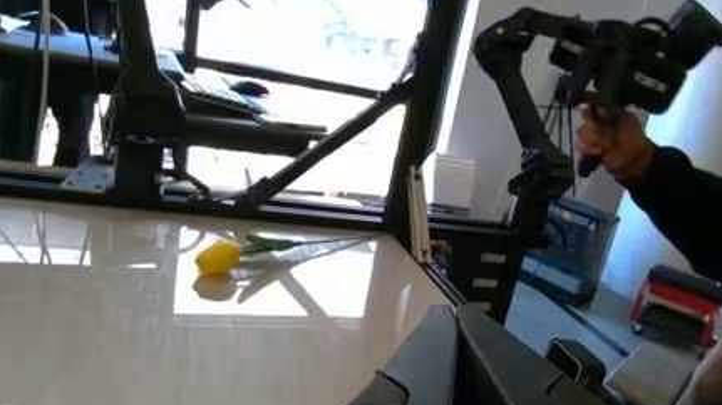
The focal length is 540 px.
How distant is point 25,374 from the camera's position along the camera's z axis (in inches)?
14.92

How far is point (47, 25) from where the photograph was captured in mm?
982

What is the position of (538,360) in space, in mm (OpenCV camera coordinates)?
(26, 23, 75)

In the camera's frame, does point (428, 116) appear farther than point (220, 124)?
No

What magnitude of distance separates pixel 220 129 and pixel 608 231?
2.949 metres

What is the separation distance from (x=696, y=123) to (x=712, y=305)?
3.823ft

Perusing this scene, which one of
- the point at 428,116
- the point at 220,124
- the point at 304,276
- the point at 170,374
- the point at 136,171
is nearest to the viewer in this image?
the point at 170,374

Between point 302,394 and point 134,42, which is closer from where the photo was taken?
point 302,394

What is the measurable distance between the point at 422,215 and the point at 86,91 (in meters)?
0.646

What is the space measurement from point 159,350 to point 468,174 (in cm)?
320.4

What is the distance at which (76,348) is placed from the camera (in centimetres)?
41.8

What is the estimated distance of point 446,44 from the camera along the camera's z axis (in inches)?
32.09

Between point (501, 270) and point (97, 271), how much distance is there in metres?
0.630

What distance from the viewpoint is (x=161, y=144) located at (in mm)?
725

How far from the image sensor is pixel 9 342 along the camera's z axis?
411mm

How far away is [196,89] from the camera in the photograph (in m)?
1.223

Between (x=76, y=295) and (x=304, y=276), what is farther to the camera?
(x=304, y=276)

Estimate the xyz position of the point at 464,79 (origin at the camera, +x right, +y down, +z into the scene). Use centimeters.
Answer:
(65.2, -76.2, 338.8)

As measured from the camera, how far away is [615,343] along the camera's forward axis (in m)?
2.916

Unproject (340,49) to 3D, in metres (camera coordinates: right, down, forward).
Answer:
(-0.113, -0.923, 3.371)

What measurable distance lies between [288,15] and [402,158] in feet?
8.859

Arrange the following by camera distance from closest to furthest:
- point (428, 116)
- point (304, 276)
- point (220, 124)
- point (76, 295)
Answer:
1. point (76, 295)
2. point (304, 276)
3. point (428, 116)
4. point (220, 124)

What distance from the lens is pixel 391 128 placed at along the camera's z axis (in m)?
0.871
